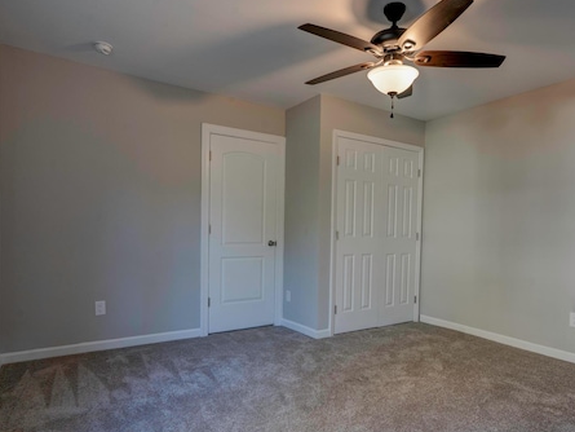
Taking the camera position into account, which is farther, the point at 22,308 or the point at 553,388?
the point at 22,308

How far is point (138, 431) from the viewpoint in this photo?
81.4 inches

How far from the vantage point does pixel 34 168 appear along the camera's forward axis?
3231 millimetres

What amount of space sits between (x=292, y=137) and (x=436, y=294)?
2.38 metres

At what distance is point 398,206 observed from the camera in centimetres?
432

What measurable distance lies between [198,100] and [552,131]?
326cm

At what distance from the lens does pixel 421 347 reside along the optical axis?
11.3 feet

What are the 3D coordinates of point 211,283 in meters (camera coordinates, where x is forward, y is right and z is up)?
(3.93, -0.75, -0.69)

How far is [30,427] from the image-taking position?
213 centimetres

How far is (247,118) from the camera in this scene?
4167mm

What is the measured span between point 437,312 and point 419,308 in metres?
0.24

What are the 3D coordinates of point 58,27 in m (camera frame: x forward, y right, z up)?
(2.82, -1.50, 1.24)

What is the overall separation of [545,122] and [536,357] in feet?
6.79

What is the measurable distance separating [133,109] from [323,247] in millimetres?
2116

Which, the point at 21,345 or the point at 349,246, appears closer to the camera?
the point at 21,345

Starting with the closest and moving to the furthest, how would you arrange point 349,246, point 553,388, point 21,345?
1. point 553,388
2. point 21,345
3. point 349,246

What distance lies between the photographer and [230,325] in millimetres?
4015

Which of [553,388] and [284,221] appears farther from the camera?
[284,221]

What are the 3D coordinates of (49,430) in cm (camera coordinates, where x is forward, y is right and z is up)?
(210, -124, -113)

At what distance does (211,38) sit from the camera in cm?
283

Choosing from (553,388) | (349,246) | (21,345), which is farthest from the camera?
(349,246)

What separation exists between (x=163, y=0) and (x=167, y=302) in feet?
8.08

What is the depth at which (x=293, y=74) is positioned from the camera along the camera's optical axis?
3355 mm
